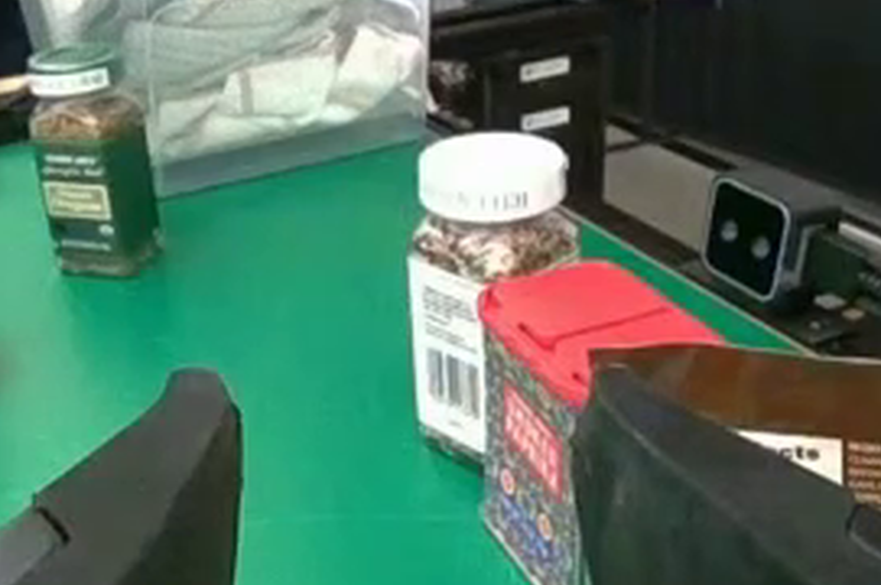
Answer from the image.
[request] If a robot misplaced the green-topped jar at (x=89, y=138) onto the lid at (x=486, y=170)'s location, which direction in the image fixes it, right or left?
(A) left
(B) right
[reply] (A)
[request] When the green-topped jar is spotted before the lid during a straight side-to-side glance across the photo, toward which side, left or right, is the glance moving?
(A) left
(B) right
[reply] (B)
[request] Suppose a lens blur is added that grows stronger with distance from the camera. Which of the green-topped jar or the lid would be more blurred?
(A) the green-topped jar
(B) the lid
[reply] (A)
